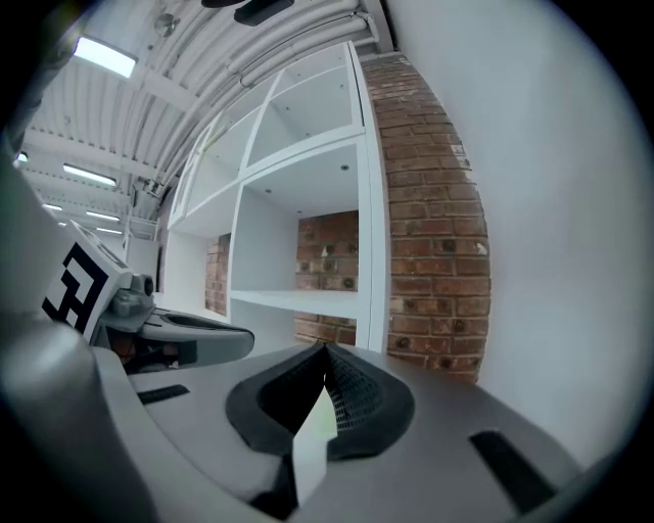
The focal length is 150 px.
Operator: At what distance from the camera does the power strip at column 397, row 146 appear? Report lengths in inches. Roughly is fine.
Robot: Power strip not visible.
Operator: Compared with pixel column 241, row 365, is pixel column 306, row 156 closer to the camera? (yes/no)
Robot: No.
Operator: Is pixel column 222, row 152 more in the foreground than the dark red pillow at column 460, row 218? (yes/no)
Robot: Dark red pillow not visible.
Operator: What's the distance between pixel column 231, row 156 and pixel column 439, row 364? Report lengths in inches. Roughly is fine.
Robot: 43 inches.
